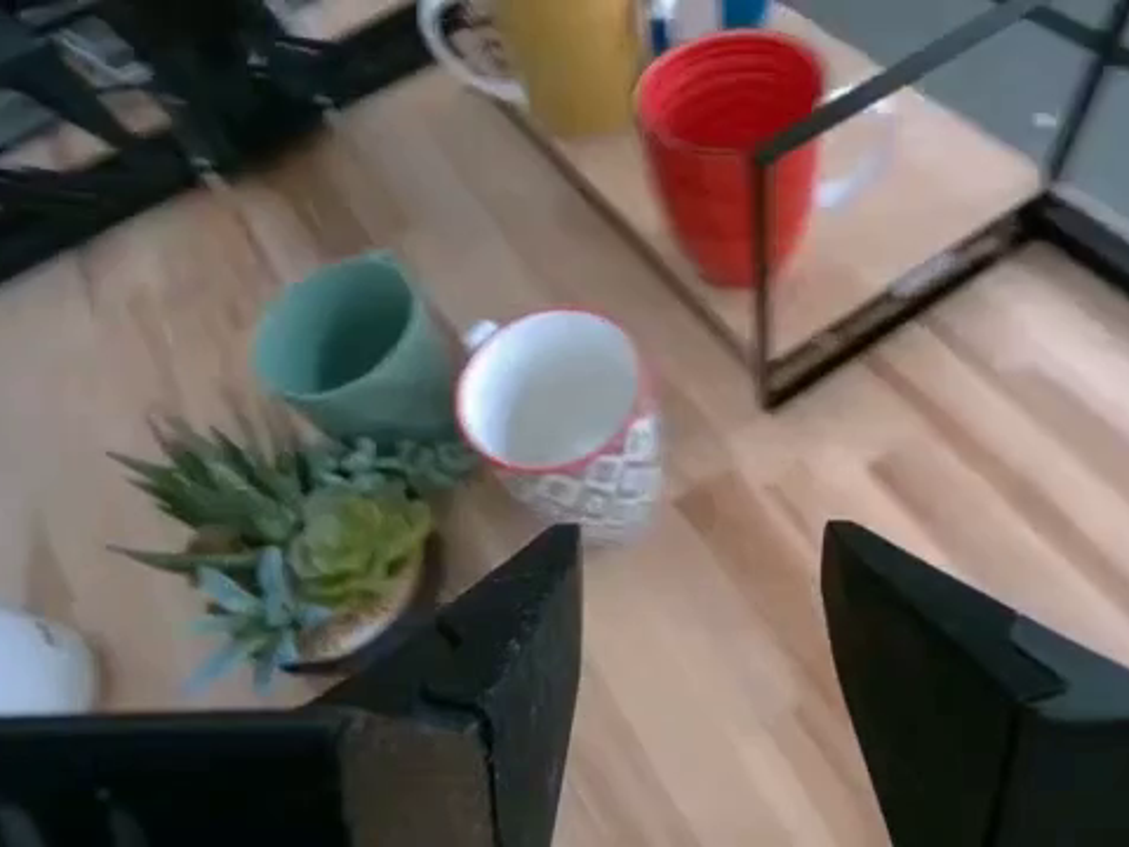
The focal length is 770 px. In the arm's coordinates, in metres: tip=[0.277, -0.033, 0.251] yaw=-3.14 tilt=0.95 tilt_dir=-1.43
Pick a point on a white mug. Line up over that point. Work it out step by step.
White mug: at (558, 415)
Where the gripper would land: (778, 801)
Offset right in the picture ~ -0.090 m
Offset up in the picture ~ 0.169 m
Picture right, in the arm's axes = (cos(yaw), sin(yaw)) = (cos(-3.14), sin(-3.14)) = (-1.000, -0.002)
Picture up, in the arm's axes = (-sin(yaw), cos(yaw)) = (0.002, -1.000)
Move = offset right * picture right + offset up * picture up = -0.090 * (-1.000, -0.002) + 0.169 * (0.002, -1.000) = (0.090, -0.169) m
New position = tip + move = (0.277, -0.033) + (0.090, -0.169) = (0.367, -0.202) m
Distance to move = sqrt(0.090**2 + (-0.169)**2) = 0.191 m
Lined up before the move (within 0.02 m)? 0.191 >= 0.02, so no
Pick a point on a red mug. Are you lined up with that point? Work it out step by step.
Red mug: at (730, 85)
Where the gripper would land: (778, 801)
Offset right in the picture ~ 0.011 m (measured in the arm's xy plane; from this camera angle, the point appears left of the landing spot)
Offset up in the picture ~ 0.296 m
Picture right, in the arm's axes = (cos(yaw), sin(yaw)) = (cos(-3.14), sin(-3.14)) = (-1.000, -0.002)
Picture up, in the arm's axes = (-sin(yaw), cos(yaw)) = (0.002, -1.000)
Move = offset right * picture right + offset up * picture up = 0.011 * (-1.000, -0.002) + 0.296 * (0.002, -1.000) = (-0.010, -0.296) m
New position = tip + move = (0.277, -0.033) + (-0.010, -0.296) = (0.267, -0.329) m
Distance to move = sqrt((-0.010)**2 + (-0.296)**2) = 0.296 m
Lined up (within 0.02 m)? 0.296 >= 0.02, so no
